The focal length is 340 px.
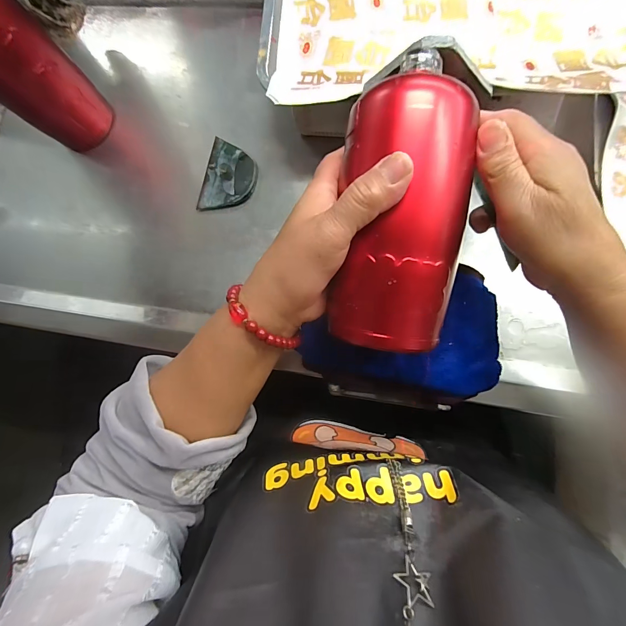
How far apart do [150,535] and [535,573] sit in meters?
0.22

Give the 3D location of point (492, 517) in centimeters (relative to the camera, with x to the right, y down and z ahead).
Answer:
(9.2, 10.5, 17.4)

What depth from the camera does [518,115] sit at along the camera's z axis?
0.21 metres

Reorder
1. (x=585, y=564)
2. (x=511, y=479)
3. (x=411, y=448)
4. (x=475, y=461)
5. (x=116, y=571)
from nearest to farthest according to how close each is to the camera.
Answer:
(x=585, y=564), (x=116, y=571), (x=511, y=479), (x=475, y=461), (x=411, y=448)

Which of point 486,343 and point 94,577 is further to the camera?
point 486,343

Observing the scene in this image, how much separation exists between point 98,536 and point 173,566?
2.19 inches

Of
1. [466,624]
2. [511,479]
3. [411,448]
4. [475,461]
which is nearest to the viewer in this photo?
[466,624]

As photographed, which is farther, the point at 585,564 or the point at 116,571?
the point at 116,571

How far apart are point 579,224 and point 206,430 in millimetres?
262

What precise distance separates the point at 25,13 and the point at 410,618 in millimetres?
531

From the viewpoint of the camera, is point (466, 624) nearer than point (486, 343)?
Yes

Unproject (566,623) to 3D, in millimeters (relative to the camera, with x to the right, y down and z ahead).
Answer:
(100, 123, 134)

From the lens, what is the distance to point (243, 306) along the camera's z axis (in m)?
0.21

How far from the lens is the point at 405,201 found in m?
0.20

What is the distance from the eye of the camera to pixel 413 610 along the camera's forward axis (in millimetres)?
158

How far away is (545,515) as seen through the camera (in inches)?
8.38

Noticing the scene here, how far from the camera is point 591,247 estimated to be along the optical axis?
0.18 m

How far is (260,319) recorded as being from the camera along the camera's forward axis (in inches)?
8.29

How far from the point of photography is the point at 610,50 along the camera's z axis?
295 mm

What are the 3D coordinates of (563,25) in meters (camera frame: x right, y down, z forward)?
(0.226, -0.260, 0.304)

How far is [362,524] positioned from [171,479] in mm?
135

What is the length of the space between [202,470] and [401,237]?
215 mm

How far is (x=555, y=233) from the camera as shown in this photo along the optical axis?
7.31 inches
